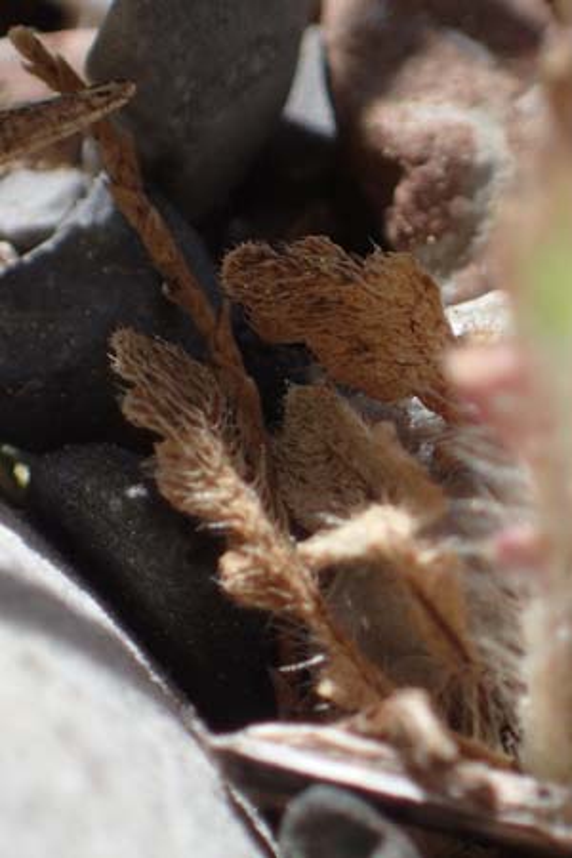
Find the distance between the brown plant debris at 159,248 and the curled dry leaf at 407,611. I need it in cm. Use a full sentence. The distance of the brown plant debris at 159,248 from the curled dry leaf at 407,611 is about 2.0 centimetres.
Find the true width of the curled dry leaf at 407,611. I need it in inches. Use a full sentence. Side to side, the width of the curled dry leaf at 407,611 is about 0.2 inches.
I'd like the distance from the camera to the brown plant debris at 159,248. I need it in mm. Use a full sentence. The distance from the camera to the brown plant debris at 159,248 is 83 millimetres.
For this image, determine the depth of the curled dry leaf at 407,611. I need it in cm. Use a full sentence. The camera sees the curled dry leaf at 407,611 at a depth of 7.4 centimetres.
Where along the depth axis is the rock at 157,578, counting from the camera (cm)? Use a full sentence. Along the camera's viewing axis, the rock at 157,578 is 8.3 centimetres out.
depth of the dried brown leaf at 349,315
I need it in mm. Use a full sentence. The distance between the lens and the dried brown leaf at 349,315 is 81 millimetres.
